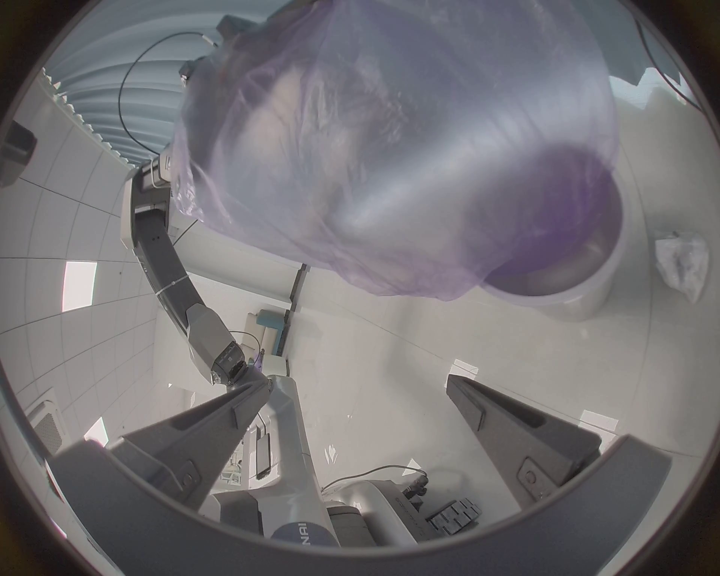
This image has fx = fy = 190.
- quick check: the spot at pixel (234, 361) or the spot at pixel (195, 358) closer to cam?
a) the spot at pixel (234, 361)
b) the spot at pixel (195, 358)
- b) the spot at pixel (195, 358)
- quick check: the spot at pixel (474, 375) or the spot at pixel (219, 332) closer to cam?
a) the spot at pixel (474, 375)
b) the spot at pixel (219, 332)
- b) the spot at pixel (219, 332)
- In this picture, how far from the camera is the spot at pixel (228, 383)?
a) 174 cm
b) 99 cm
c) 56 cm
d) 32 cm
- d) 32 cm
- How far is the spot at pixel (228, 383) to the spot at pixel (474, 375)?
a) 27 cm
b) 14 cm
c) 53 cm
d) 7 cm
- c) 53 cm
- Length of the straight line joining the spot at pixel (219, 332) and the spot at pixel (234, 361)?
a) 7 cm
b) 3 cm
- a) 7 cm
